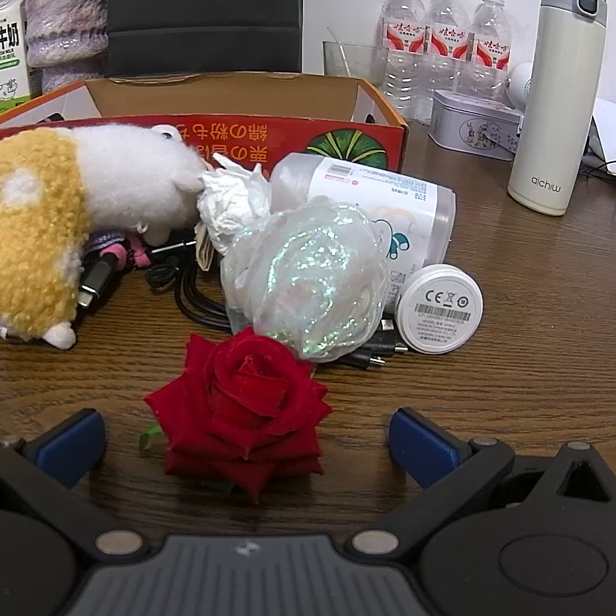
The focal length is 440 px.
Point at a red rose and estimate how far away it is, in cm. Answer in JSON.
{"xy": [246, 413], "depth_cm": 11.5}
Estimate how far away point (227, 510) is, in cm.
13.1
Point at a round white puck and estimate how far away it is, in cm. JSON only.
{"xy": [442, 307], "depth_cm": 17.5}
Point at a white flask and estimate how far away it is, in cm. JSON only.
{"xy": [557, 93], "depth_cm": 26.1}
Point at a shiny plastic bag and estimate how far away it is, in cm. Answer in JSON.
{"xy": [307, 275], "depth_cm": 13.3}
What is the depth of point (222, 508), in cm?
13.2
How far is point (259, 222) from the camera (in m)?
0.17
